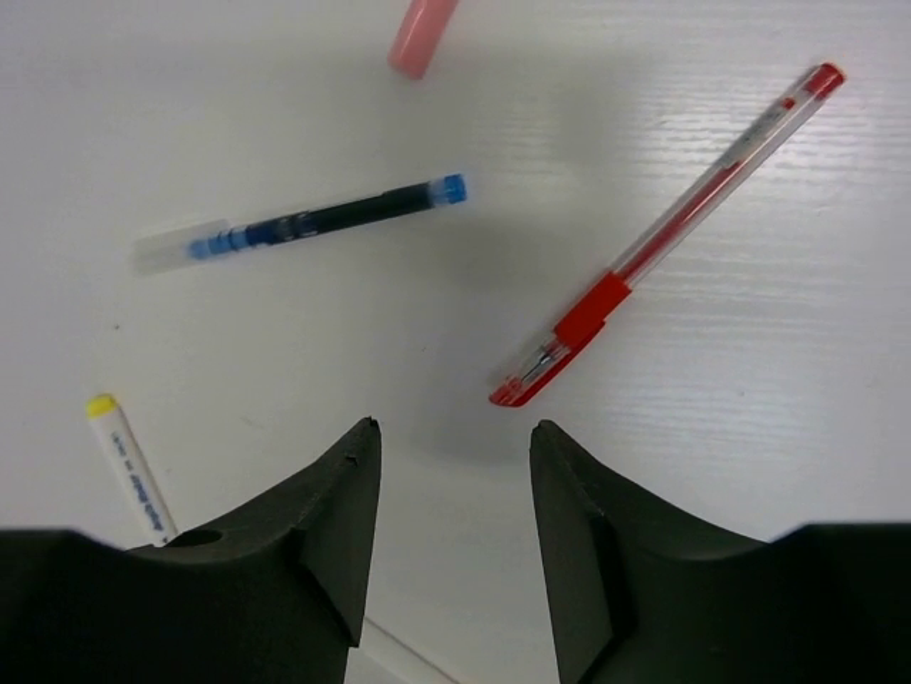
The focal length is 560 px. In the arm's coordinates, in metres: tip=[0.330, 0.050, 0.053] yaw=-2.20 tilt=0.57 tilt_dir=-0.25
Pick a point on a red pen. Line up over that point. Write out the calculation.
Red pen: pixel (789, 113)
Where the gripper would land: (498, 347)
Offset right in the picture ~ 0.088 m
Offset up in the picture ~ 0.081 m
Picture right, in the arm's axes = (cos(yaw), sin(yaw)) = (cos(-2.20), sin(-2.20)) = (-0.589, -0.808)
Picture up, in the arm's axes = (-sin(yaw), cos(yaw)) = (0.808, -0.589)
Move = offset right * picture right + offset up * picture up = 0.088 * (-0.589, -0.808) + 0.081 * (0.808, -0.589) = (0.014, -0.119) m
Goal = tip + move = (0.330, 0.050) + (0.014, -0.119) = (0.344, -0.069) m
Length of the move = sqrt(0.014**2 + (-0.119)**2) = 0.120 m
Lined up before moving (within 0.02 m)? 0.120 >= 0.02, so no
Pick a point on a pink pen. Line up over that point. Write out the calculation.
Pink pen: pixel (424, 22)
Where the gripper would land: (498, 347)
Offset right in the picture ~ -0.024 m
Offset up in the picture ~ 0.110 m
Picture right, in the arm's axes = (cos(yaw), sin(yaw)) = (cos(-2.20), sin(-2.20)) = (-0.589, -0.808)
Picture up, in the arm's axes = (-sin(yaw), cos(yaw)) = (0.808, -0.589)
Move = offset right * picture right + offset up * picture up = -0.024 * (-0.589, -0.808) + 0.110 * (0.808, -0.589) = (0.103, -0.045) m
Goal = tip + move = (0.330, 0.050) + (0.103, -0.045) = (0.433, 0.005) m
Length of the move = sqrt(0.103**2 + (-0.045)**2) = 0.112 m
Lined up before moving (within 0.02 m)? 0.112 >= 0.02, so no
